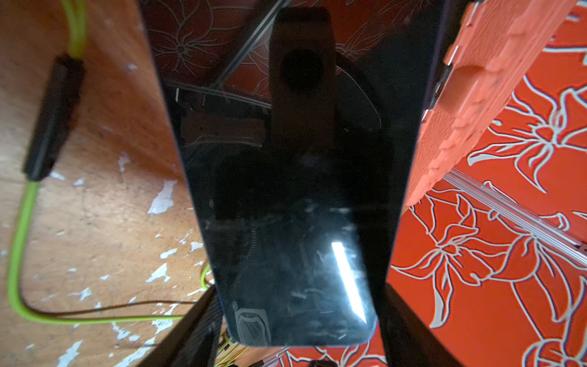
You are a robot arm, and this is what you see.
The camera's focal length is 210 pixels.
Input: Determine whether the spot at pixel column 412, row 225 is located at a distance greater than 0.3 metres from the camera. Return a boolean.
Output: true
